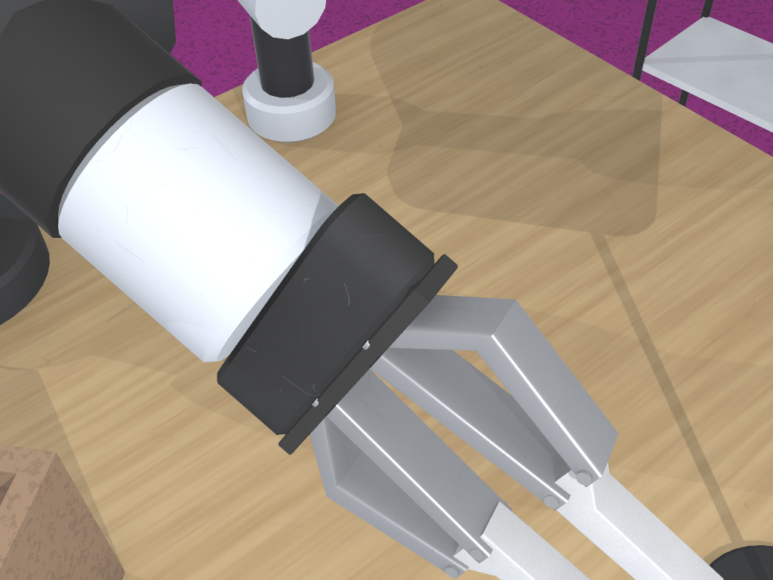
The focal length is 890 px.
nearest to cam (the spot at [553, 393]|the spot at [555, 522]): The spot at [553, 393]
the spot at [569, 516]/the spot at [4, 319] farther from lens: The spot at [4, 319]
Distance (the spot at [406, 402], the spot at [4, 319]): 0.273 m
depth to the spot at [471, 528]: 0.288 m
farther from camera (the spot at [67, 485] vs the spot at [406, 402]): The spot at [406, 402]
